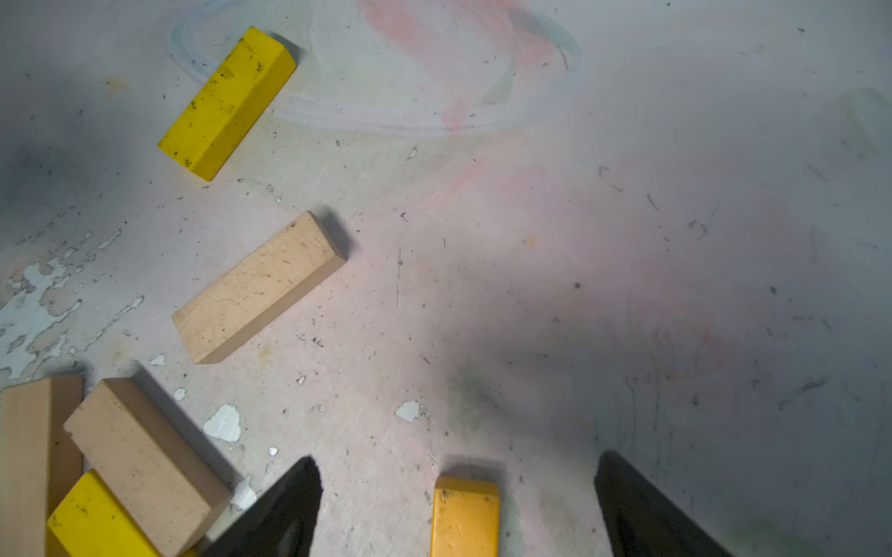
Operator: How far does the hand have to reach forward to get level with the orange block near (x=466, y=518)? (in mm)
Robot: 19 millimeters
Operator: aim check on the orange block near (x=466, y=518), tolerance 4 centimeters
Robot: no
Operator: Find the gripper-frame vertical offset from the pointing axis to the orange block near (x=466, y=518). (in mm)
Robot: 59 millimeters down
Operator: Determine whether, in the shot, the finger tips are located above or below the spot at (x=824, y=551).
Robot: above
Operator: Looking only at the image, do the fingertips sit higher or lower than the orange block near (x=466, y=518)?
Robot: higher
